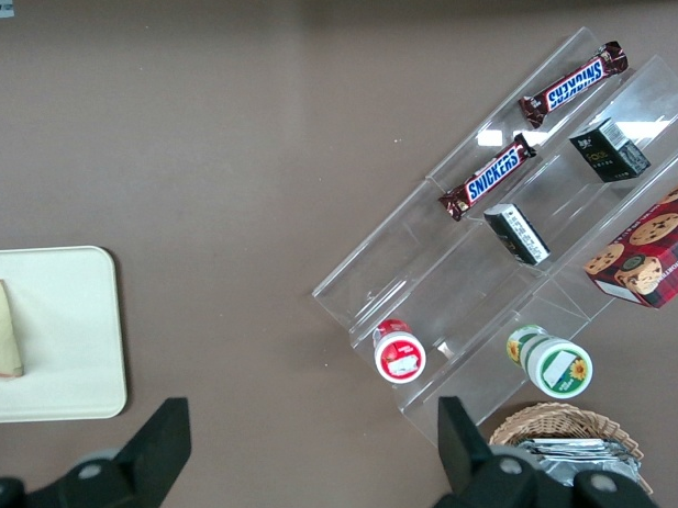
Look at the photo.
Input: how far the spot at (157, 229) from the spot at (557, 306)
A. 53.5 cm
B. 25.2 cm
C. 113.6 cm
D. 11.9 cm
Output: A. 53.5 cm
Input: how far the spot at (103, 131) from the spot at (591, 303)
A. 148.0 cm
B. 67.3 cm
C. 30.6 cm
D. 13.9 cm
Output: B. 67.3 cm
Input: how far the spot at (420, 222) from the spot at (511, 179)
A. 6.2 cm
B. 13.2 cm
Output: B. 13.2 cm
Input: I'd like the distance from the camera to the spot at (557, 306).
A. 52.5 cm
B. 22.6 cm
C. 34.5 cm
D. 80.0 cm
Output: A. 52.5 cm
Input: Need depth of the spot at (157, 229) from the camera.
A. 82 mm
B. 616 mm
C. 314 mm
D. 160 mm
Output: B. 616 mm
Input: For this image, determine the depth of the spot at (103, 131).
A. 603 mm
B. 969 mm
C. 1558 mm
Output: A. 603 mm
